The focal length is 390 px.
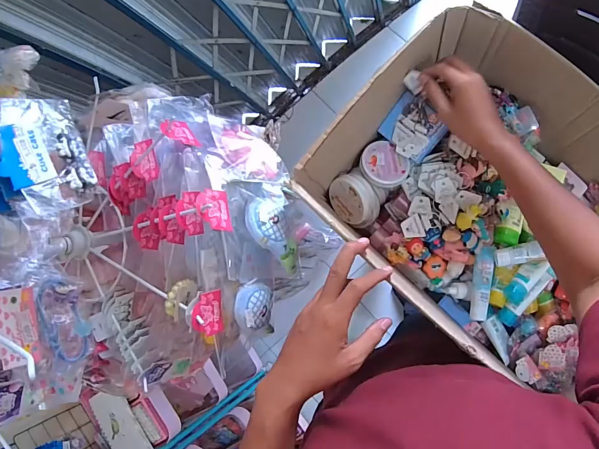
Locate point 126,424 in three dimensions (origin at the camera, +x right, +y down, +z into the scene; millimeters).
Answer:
(-444, 470, 808)

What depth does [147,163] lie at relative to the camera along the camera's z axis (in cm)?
42.9

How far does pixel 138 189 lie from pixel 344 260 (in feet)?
0.832

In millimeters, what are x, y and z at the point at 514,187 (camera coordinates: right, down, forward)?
(246, -48, 405)

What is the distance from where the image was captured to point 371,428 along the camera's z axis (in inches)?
11.52

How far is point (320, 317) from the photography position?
0.397 m

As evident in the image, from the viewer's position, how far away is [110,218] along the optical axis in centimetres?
48.2

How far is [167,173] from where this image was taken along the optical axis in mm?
423

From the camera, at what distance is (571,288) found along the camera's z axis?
1.139 ft

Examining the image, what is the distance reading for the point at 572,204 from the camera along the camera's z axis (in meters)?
0.343

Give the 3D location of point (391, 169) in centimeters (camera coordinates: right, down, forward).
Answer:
(14.3, -8.8, 60.3)

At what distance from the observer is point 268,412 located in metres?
0.377

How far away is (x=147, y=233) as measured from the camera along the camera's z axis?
1.404 feet
